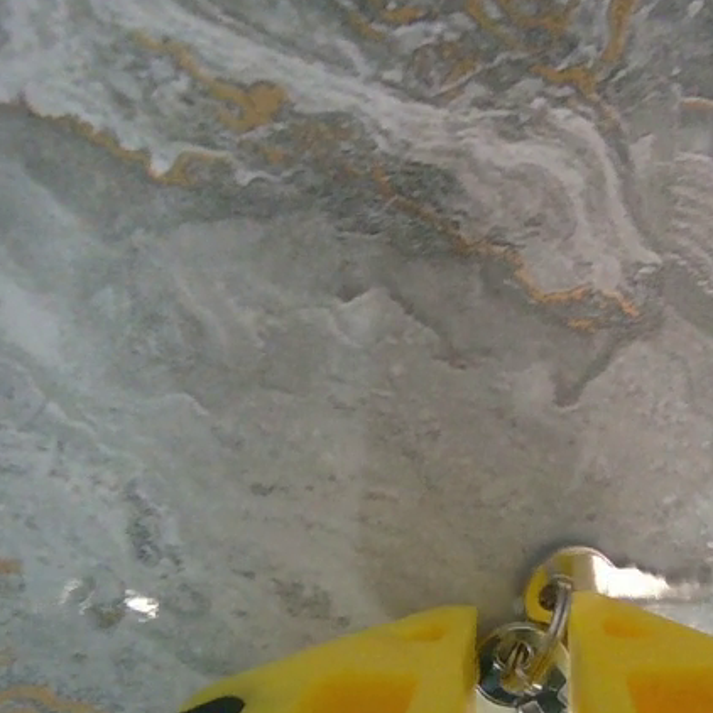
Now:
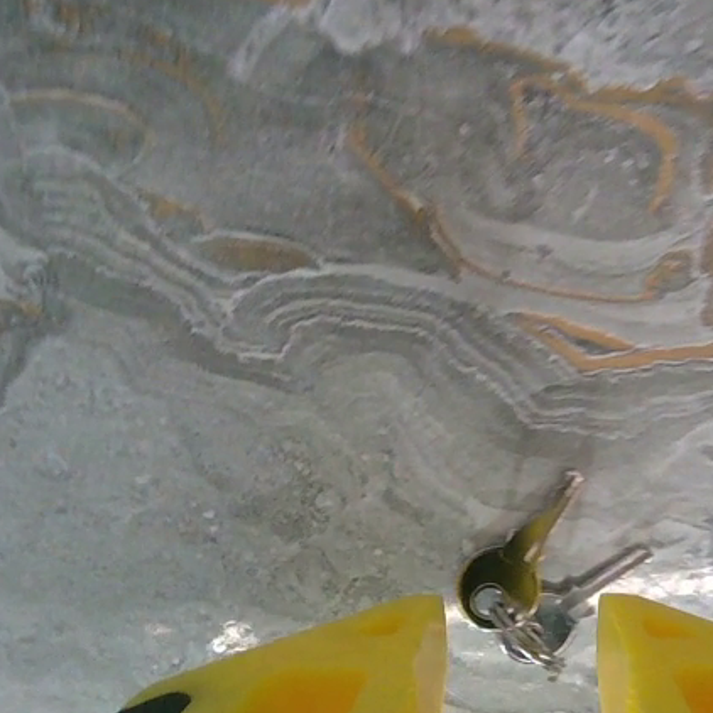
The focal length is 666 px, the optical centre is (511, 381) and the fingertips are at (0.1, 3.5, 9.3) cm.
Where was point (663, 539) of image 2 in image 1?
out of view
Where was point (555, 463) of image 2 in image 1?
out of view
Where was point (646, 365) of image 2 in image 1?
out of view
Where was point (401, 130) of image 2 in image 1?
out of view
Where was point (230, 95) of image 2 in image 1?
out of view
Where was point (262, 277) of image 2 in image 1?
out of view
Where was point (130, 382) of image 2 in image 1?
[691, 400]
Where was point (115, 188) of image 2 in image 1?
out of view
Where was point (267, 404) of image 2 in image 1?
out of view
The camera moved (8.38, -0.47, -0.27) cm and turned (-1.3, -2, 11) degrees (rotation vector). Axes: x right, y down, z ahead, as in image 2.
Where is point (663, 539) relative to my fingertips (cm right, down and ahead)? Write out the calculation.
Match in image 1: out of view, so can't triangulate
Depth by eye ≈ 11.9 cm
Right of the camera = (x - centre x) * depth / focal length = (663 - 511) * 11.9 / 666 = 2.7 cm
Down from the camera = (y - centre y) * depth / focal length = (539 - 381) * 11.9 / 666 = 2.8 cm
Offset = (right, down, depth) - fingertips = (2.7, 2.8, 11.9) - (0.1, 3.5, 9.3) = (2.6, -0.7, 2.6) cm
Is that point where the fingertips would close? no
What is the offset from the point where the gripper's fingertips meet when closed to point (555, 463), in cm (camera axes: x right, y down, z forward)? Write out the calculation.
Match in image 1: out of view, so can't triangulate
Depth by eye ≈ 11.2 cm
Right of the camera = (x - centre x) * depth / focal length = (555 - 511) * 11.2 / 666 = 0.7 cm
Down from the camera = (y - centre y) * depth / focal length = (463 - 381) * 11.2 / 666 = 1.4 cm
Offset = (right, down, depth) - fingertips = (0.7, 1.4, 11.2) - (0.1, 3.5, 9.3) = (0.6, -2.1, 1.9) cm
Is that point where the fingertips would close? no
